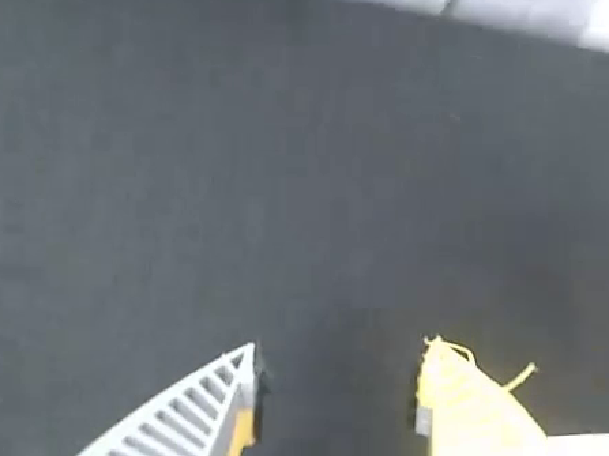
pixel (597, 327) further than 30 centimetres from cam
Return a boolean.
false
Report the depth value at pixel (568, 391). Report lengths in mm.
199 millimetres
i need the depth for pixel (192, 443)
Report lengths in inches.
3.7 inches
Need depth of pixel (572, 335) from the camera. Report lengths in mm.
205 millimetres
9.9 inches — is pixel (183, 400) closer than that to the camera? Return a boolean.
true
